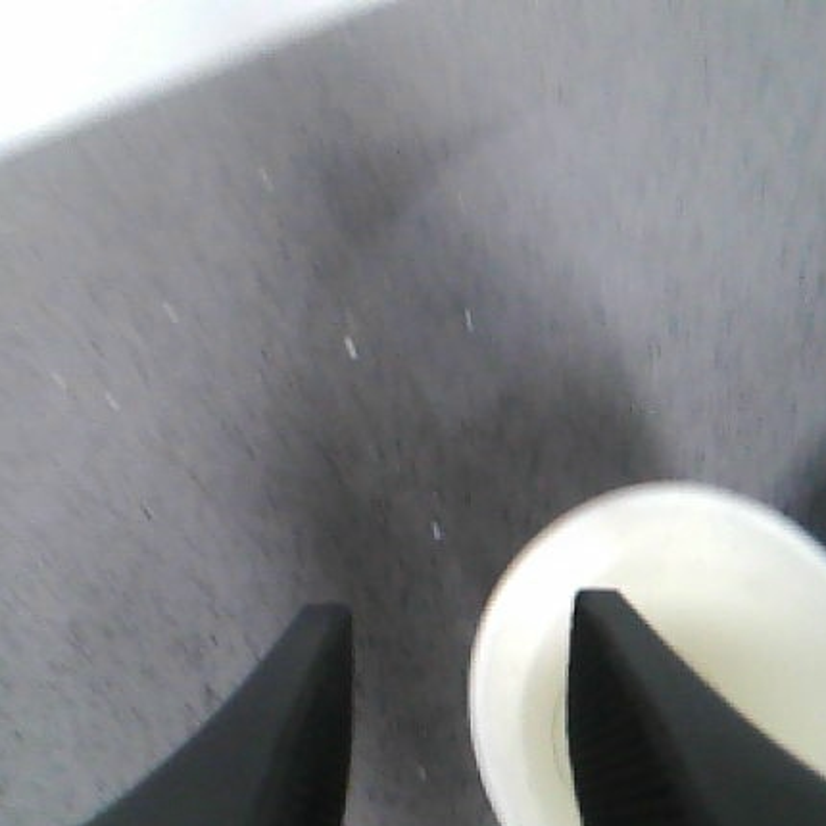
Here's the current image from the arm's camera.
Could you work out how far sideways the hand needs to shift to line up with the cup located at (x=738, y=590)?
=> Right 6.5cm
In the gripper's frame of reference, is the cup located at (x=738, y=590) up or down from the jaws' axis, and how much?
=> Down 4.5cm
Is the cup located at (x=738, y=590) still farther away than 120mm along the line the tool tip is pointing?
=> No
